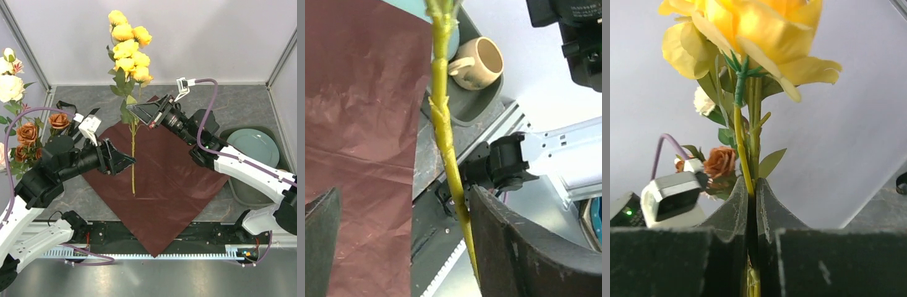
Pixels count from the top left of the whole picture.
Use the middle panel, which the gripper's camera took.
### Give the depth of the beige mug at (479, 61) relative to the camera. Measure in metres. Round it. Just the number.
0.64

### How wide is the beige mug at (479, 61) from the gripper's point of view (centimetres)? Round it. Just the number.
12

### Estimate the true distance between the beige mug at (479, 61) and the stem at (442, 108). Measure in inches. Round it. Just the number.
22

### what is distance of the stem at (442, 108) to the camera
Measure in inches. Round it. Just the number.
5

